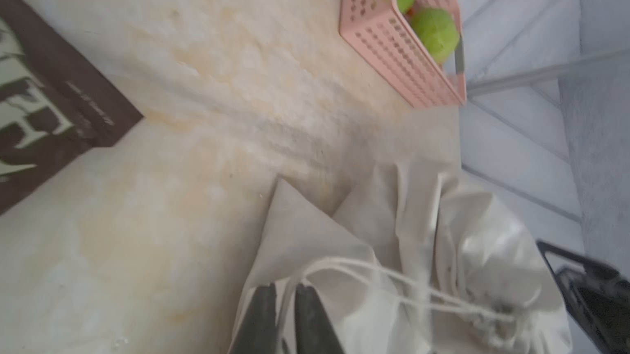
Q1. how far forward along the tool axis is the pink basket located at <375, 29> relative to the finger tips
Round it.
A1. Roughly 30 centimeters.

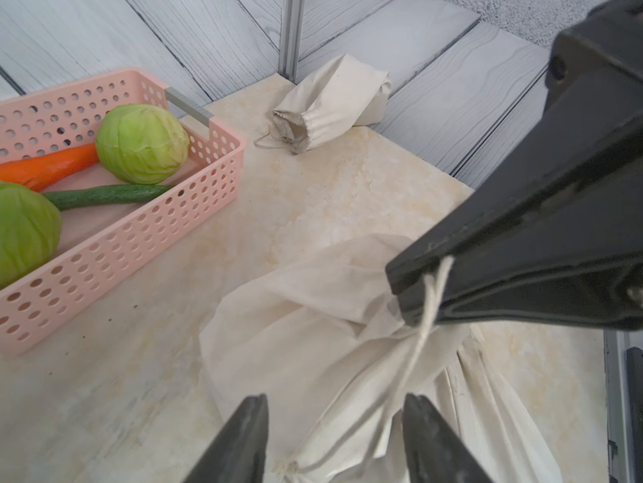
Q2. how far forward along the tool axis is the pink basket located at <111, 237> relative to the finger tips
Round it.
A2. Roughly 17 centimeters.

